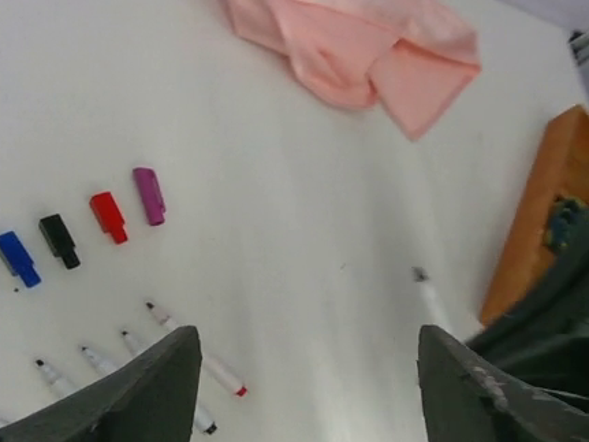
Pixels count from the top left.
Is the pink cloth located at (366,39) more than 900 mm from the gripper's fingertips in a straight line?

no

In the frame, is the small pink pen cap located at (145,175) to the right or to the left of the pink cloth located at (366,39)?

left

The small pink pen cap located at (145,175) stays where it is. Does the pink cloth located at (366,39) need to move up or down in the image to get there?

down

